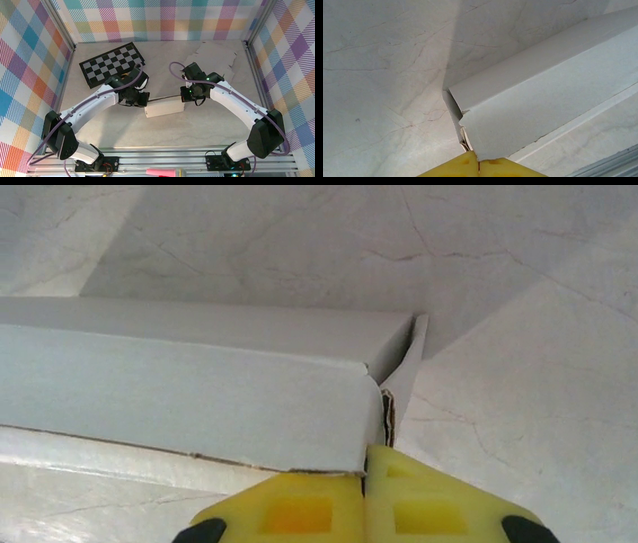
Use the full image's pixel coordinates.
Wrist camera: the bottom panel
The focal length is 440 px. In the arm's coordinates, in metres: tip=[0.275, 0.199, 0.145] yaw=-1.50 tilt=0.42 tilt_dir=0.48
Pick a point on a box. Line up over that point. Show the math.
Box: pixel (191, 394)
Going straight down, the gripper lands at: (407, 355)
Gap right in the picture ≈ -0.035 m
Gap up in the picture ≈ 0.017 m, ignoring height (the point only appears below the landing spot because of the viewpoint)
Picture right, in the arm's axes = (cos(yaw), sin(yaw)) = (cos(-1.50), sin(-1.50)) = (0.071, -0.997)
Picture up, in the arm's axes = (-sin(yaw), cos(yaw)) = (0.997, 0.071)
Move = gap right × picture right + gap up × picture up = -0.035 × (0.071, -0.997) + 0.017 × (0.997, 0.071) = (0.014, 0.036) m
Goal = tip + move = (0.275, 0.199) + (0.014, 0.036) = (0.289, 0.235) m
Length of the move = √(0.014² + 0.036²) = 0.039 m
Lined up before the move (within 0.02 m)? 0.039 ≥ 0.02, so no
